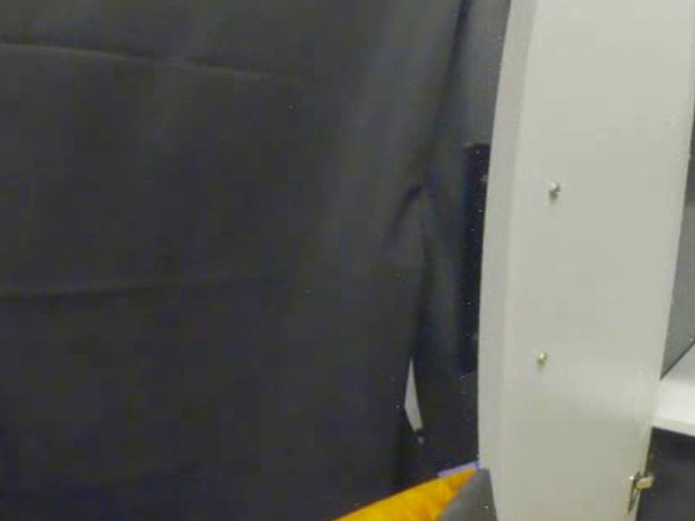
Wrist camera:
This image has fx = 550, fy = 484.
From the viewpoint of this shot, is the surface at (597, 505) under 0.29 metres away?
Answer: No
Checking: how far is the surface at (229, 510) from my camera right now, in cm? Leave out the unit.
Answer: 101.2
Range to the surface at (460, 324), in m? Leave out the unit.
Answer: 1.102
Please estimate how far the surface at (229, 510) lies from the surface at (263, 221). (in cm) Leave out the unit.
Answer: 66.9
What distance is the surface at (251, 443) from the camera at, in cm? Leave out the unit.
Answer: 103.2
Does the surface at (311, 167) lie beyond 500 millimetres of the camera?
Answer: Yes
